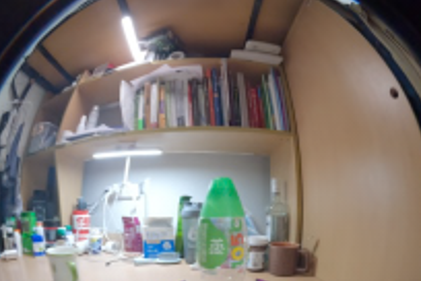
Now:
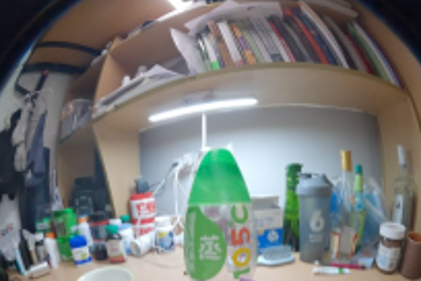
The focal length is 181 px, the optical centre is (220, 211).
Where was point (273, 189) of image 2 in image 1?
[175, 214]
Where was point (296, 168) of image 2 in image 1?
[185, 198]
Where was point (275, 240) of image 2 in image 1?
[169, 248]
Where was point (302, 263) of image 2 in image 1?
[186, 264]
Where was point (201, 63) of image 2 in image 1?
[132, 119]
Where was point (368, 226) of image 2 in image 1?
hidden
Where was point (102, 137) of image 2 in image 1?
[60, 160]
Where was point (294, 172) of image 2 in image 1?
[183, 201]
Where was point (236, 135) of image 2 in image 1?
[152, 172]
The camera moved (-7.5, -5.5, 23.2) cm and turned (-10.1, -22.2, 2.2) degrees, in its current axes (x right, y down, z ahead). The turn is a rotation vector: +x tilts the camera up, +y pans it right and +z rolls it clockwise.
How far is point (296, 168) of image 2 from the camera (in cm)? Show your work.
In image 1: (185, 198)
Lens distortion: too large to triangulate
Estimated depth ~ 45.0 cm
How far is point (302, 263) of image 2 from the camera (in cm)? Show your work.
In image 1: (186, 264)
Lens distortion: too large to triangulate
Estimated depth ~ 40.4 cm
